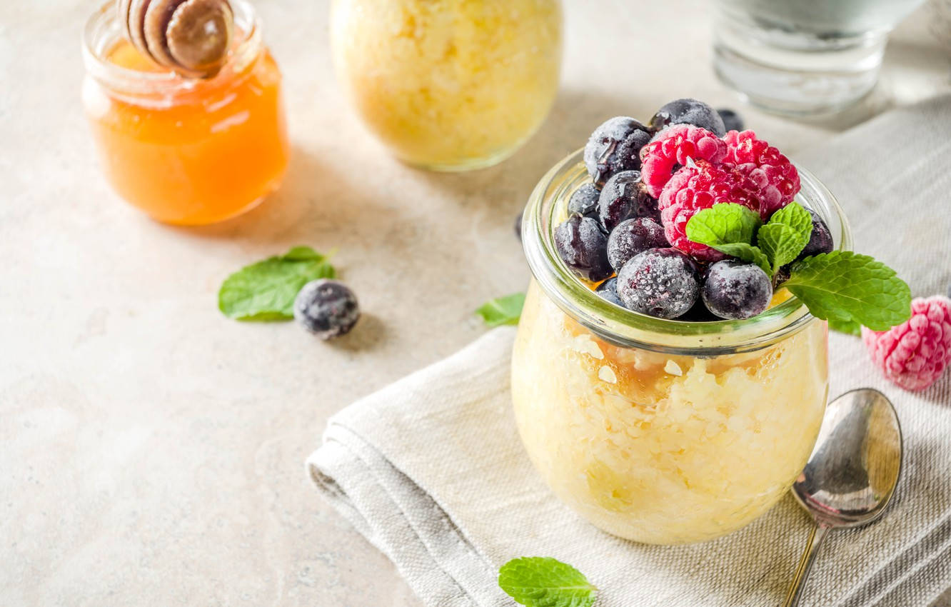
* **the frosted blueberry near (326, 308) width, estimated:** 0.7 inches
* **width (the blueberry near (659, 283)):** 0.7 inches
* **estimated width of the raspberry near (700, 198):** 0.8 inches
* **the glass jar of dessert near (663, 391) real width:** 2.9 inches
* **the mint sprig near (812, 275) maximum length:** 1.9 inches
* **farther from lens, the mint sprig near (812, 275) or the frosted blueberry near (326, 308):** the frosted blueberry
